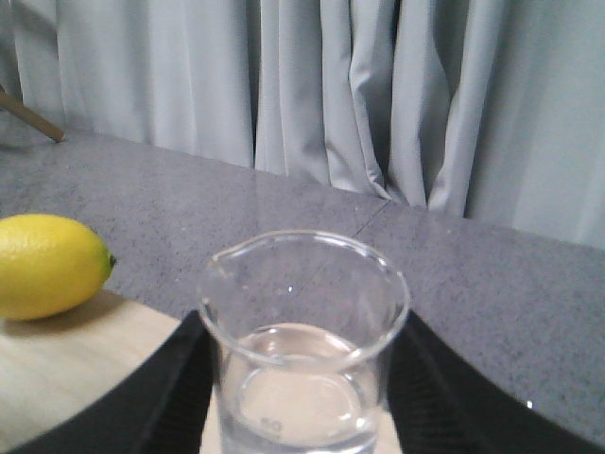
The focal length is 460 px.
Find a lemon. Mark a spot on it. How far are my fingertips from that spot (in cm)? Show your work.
Where the fingertips would meet: at (308, 342), depth: about 11.7 cm
Lemon: at (55, 262), depth: about 27.8 cm
Ahead = object depth - fingertip depth = 27.8 - 11.7 = 16.1 cm
Right of the fingertips: about -15.0 cm
Down from the fingertips: about -0.5 cm
Total distance = sqrt(ahead^2 + right^2 + down^2) = sqrt(16.1^2 + (-15.0)^2 + (-0.5)^2) = 22.0 cm
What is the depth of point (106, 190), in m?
0.556
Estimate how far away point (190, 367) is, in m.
0.092
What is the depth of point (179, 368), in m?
0.087
